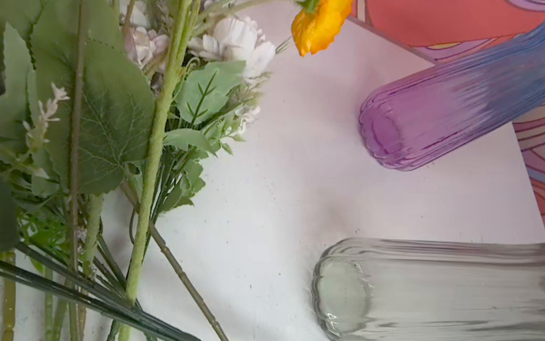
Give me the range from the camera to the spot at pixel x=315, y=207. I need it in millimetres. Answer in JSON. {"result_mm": 405}
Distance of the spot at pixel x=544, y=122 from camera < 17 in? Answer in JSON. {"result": false}
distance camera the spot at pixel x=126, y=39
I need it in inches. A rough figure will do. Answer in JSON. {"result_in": 7}
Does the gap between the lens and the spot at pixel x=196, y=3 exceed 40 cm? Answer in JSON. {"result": false}
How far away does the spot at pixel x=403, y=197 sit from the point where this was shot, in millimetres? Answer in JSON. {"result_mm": 514}
